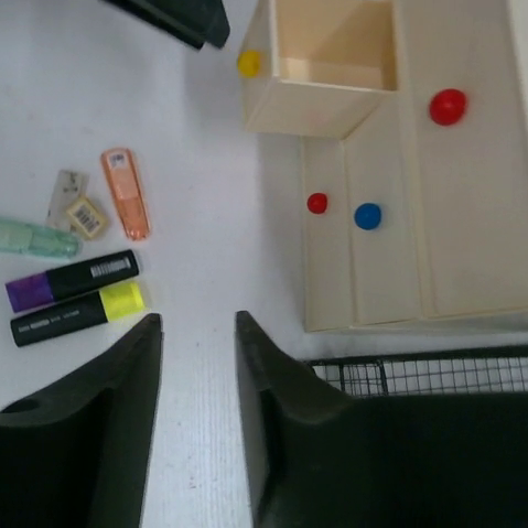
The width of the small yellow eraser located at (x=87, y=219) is 0.03 metres.
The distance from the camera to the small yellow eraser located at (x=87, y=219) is 0.36 metres.
